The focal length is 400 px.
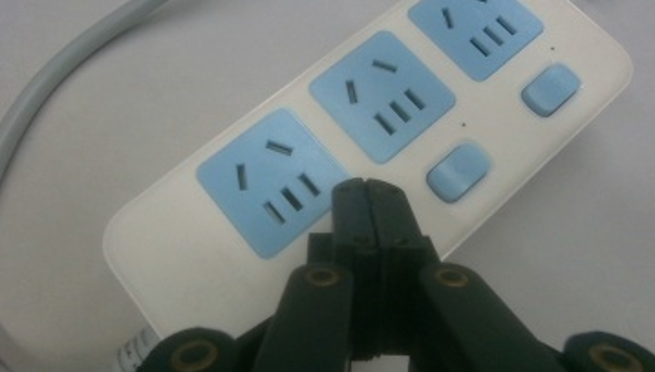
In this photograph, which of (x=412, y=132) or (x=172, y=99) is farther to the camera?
(x=172, y=99)

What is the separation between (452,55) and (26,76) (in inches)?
6.31

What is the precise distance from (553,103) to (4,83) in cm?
19.8

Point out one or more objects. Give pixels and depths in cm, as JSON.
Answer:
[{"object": "white plastic power strip", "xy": [526, 160], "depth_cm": 11.8}]

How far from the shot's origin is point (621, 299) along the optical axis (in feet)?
0.449

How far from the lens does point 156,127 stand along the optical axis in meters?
0.150

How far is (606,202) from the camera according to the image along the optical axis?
0.479 feet

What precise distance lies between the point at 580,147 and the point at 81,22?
0.672ft

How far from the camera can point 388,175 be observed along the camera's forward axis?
4.54 inches

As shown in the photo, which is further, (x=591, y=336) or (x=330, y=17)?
(x=330, y=17)

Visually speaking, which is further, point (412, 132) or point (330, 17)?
point (330, 17)

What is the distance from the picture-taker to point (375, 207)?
85mm

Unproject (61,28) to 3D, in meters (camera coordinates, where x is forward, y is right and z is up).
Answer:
(0.161, -0.108, 0.064)

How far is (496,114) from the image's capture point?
0.121 meters

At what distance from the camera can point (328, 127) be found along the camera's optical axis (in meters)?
0.119

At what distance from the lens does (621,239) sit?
143 millimetres

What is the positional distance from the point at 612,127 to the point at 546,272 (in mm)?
65

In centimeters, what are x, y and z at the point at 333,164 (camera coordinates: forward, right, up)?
(11.6, 0.2, 0.6)
